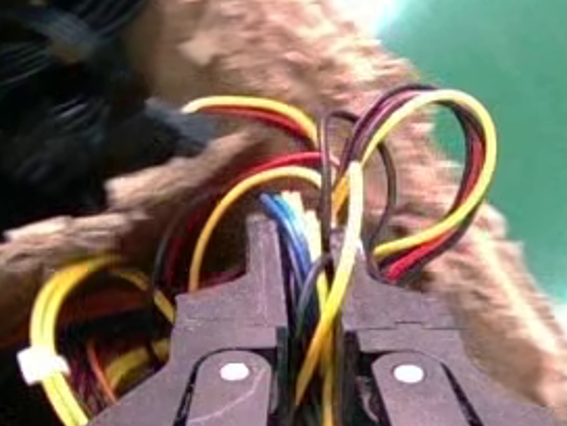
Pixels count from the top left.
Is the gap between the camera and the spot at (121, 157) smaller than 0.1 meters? No
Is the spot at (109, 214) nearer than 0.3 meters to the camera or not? Yes
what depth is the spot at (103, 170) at The camera is 0.22 meters from the spot at (103, 170).
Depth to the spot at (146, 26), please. Maybe 0.22 meters.
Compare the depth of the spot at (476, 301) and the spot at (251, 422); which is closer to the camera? Should be the spot at (251, 422).
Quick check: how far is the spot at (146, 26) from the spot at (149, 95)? It comes to 0.02 meters.
